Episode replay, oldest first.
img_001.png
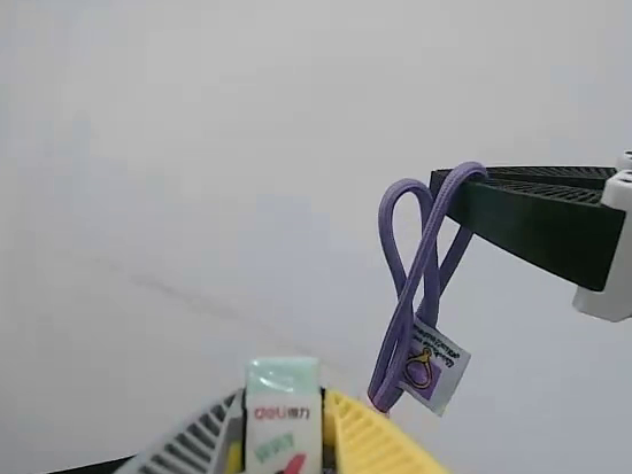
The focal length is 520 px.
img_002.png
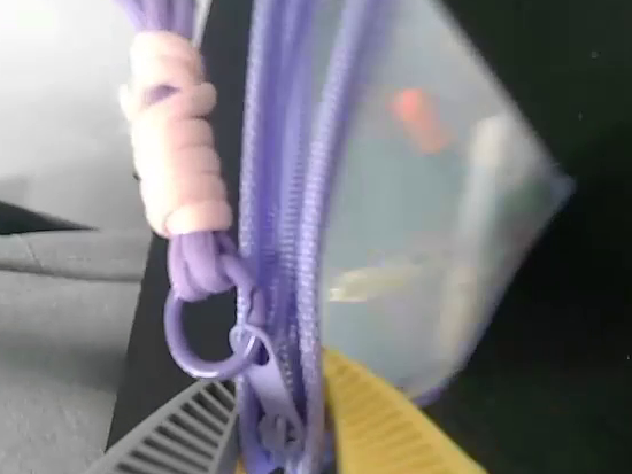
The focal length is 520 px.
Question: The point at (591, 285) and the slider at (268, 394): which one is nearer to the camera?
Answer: slider at (268, 394)

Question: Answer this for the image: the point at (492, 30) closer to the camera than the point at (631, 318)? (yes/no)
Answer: no

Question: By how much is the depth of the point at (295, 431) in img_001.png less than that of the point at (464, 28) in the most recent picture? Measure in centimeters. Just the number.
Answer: 23.0

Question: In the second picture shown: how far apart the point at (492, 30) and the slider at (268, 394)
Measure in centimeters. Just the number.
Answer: 31.9

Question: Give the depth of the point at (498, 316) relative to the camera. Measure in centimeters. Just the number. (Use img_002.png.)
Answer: 29.0

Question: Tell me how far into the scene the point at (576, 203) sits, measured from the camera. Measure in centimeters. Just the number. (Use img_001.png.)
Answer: 16.6

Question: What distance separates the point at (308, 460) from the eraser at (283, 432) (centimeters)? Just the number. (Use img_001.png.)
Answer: 0.9

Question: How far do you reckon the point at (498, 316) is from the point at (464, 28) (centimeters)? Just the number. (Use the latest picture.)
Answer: 20.4

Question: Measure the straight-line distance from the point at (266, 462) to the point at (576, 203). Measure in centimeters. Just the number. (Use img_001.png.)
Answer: 12.0

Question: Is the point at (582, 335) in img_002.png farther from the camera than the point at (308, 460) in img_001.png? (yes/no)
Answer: yes

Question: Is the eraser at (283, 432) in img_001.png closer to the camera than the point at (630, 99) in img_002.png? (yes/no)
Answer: yes

